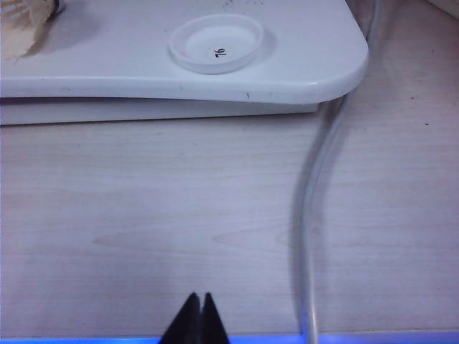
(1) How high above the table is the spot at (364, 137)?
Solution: Its height is 0.000 m.
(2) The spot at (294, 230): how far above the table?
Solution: Its height is 0.000 m.
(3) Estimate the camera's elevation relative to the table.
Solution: The camera is at 0.186 m.
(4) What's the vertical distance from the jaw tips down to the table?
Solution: The tips are 0.089 m up.
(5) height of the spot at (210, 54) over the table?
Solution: Its height is 0.060 m.
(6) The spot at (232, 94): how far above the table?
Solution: It's 0.050 m up.
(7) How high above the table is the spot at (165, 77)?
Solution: It's 0.057 m up.
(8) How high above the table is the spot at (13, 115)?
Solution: Its height is 0.018 m.
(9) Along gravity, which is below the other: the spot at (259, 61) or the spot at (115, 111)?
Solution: The spot at (115, 111) is lower.
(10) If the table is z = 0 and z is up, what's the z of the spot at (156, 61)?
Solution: Its height is 0.057 m.
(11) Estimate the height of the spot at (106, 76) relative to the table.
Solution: Its height is 0.057 m.
